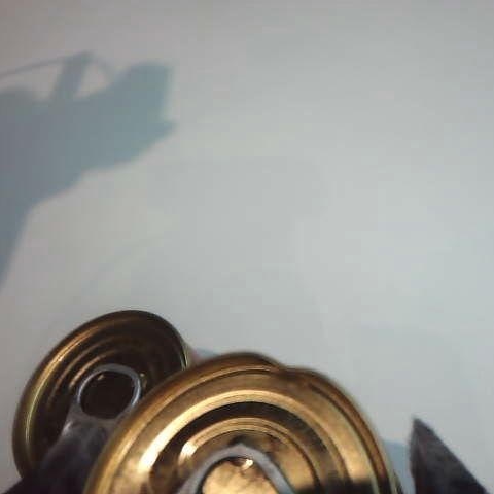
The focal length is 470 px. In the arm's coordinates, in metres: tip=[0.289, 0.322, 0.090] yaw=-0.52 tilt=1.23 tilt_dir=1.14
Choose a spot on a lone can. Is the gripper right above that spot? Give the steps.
Lone can: pixel (100, 387)
Spot straight below the gripper: (257, 427)
Offset right in the picture ~ -0.055 m
Offset up in the picture ~ 0.020 m
Picture right, in the arm's axes = (cos(yaw), sin(yaw)) = (cos(-0.52), sin(-0.52)) = (0.868, -0.497)
Picture up, in the arm's axes = (-sin(yaw), cos(yaw)) = (0.497, 0.868)
Move = offset right * picture right + offset up * picture up = -0.055 * (0.868, -0.497) + 0.020 * (0.497, 0.868) = (-0.038, 0.045) m
Goal = tip + move = (0.289, 0.322) + (-0.038, 0.045) = (0.251, 0.367) m
Distance to move = sqrt((-0.038)**2 + 0.045**2) = 0.059 m
Lined up (within 0.02 m)? 0.059 >= 0.02, so no
